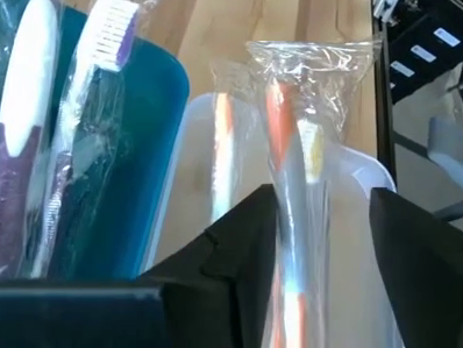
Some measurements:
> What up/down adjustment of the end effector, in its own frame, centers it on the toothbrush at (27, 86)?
Up 2.8 cm.
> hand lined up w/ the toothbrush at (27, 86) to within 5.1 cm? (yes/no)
No.
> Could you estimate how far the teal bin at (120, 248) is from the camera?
14.7 cm.
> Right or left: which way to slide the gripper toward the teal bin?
Left.
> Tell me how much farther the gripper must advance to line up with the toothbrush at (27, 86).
3.7 cm.
